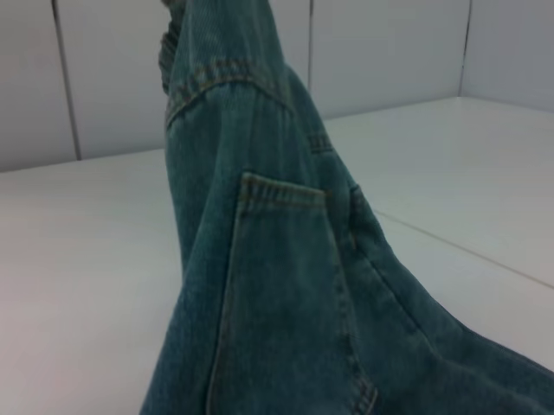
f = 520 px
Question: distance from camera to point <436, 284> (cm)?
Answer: 40.2

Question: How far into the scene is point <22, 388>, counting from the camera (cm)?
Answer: 29.7

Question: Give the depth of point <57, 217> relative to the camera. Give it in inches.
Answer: 20.7

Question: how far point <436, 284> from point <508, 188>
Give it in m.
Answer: 0.258

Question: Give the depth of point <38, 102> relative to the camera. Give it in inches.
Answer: 26.3

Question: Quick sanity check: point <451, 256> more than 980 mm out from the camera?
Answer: No

